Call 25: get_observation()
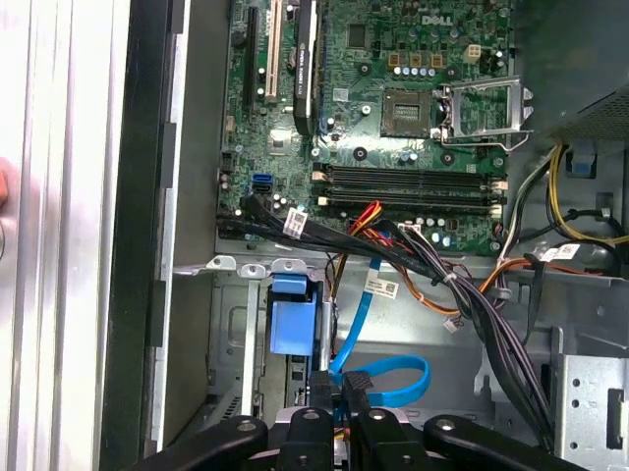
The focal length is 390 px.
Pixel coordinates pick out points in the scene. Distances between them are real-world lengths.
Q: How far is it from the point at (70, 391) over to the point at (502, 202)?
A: In the real scene, the point at (70, 391) and the point at (502, 202) are separated by 16.5 in, point to point.
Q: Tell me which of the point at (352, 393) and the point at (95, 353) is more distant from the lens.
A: In terms of distance to the camera, between the point at (352, 393) and the point at (95, 353) the larger belongs to the point at (95, 353).
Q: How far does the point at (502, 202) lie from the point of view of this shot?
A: The point at (502, 202) has a depth from the camera of 12.3 in.
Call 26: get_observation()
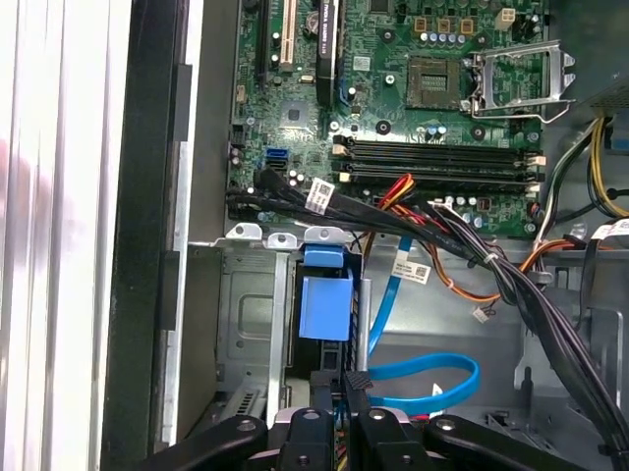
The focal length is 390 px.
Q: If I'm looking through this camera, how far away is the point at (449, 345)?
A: Seen from the camera, the point at (449, 345) lies at a depth of 12.5 in.
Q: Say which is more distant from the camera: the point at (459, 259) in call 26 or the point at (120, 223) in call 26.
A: Between the point at (120, 223) in call 26 and the point at (459, 259) in call 26, the one that lies farther from the camera is the point at (459, 259) in call 26.
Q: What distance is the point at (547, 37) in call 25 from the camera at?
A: From the lens, the point at (547, 37) in call 25 is about 11.5 in away.
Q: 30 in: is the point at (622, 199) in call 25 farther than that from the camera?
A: no
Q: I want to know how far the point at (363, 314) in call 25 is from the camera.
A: Seen from the camera, the point at (363, 314) in call 25 lies at a depth of 11.6 in.
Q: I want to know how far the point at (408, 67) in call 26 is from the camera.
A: From where the picture was taken, the point at (408, 67) in call 26 is about 12.1 in away.
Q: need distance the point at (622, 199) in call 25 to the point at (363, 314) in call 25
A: The distance from the point at (622, 199) in call 25 to the point at (363, 314) in call 25 is 10.0 in.
